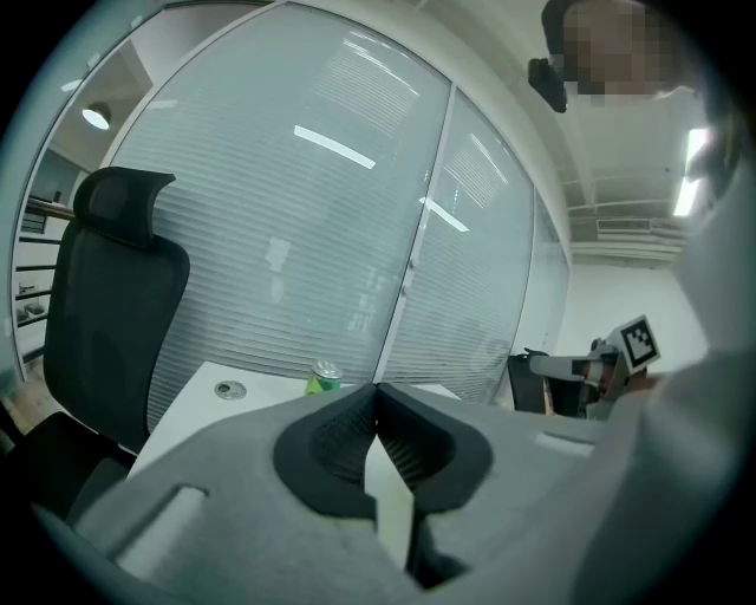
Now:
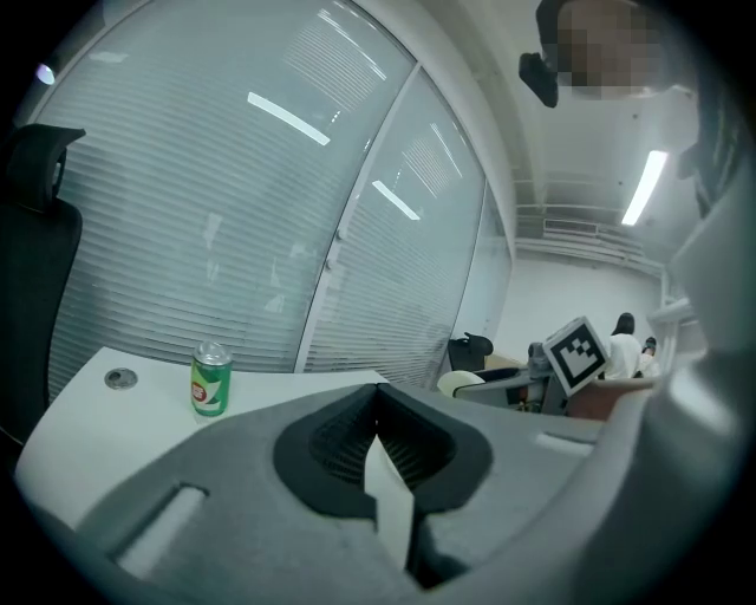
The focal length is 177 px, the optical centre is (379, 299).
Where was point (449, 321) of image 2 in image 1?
[507, 337]
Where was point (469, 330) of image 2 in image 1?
[528, 345]
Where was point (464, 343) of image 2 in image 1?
[524, 359]
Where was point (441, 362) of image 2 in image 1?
[499, 379]
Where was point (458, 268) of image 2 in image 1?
[516, 283]
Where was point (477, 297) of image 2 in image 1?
[536, 310]
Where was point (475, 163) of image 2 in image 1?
[522, 173]
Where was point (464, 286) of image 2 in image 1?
[523, 300]
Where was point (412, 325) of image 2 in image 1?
[474, 341]
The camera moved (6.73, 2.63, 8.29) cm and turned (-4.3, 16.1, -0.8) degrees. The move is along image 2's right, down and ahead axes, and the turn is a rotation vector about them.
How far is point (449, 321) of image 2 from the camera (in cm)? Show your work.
In image 1: (507, 337)
Lens distortion: too large to triangulate
Depth ≈ 121.0 cm
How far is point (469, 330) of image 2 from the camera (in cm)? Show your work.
In image 1: (528, 345)
Lens distortion: too large to triangulate
Depth ≈ 158.9 cm
